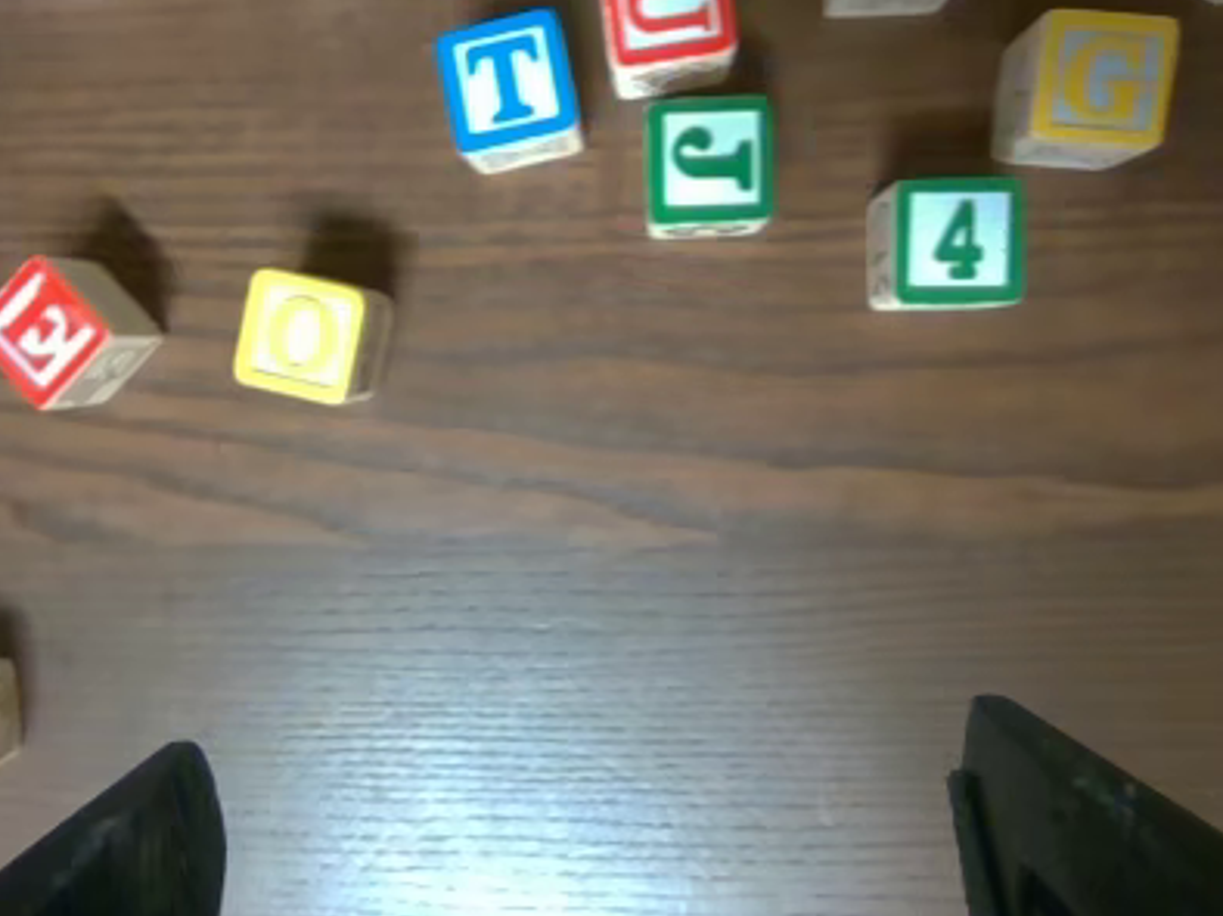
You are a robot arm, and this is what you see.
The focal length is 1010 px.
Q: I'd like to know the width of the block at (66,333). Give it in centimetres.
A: 4.0
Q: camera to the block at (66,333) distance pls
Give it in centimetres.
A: 26.2
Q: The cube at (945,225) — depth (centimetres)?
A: 23.9
